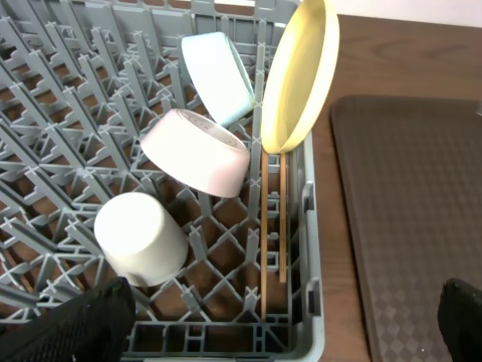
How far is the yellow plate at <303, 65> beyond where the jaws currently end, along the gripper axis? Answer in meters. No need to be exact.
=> 0.37 meters
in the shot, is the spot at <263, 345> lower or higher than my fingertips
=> lower
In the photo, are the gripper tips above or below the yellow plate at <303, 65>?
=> below
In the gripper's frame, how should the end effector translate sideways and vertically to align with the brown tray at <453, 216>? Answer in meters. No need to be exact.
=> right 0.23 meters and down 0.17 meters
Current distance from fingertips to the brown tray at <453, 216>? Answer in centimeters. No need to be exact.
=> 42 centimeters
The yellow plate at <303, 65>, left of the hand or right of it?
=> right
